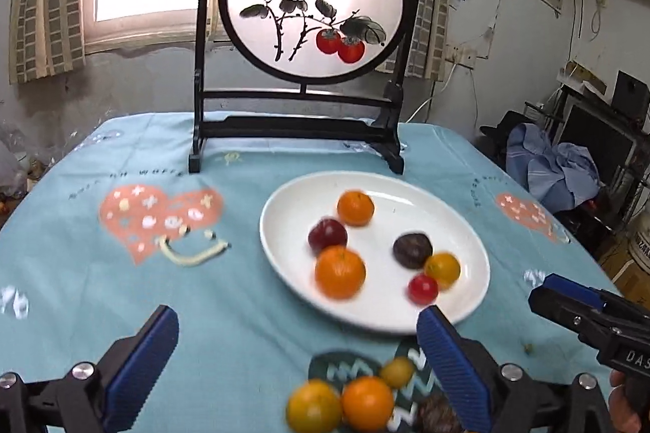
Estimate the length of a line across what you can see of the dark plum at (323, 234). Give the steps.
Actual size ≈ 4.0 cm
Edge pixels: (307, 240), (345, 228)
Size in the image = √((345 − 307)² + (240 − 228)²) = 40 px
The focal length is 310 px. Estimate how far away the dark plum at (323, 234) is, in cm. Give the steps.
Distance = focal length × actual size / size in the image = 310 × 4.0 / 40 = 31.0 cm
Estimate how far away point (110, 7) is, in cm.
81.5
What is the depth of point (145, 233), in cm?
30.9
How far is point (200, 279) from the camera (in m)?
0.275
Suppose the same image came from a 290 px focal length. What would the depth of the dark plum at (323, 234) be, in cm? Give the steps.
Distance = focal length × actual size / size in the image = 290 × 4.0 / 40 = 29.0 cm
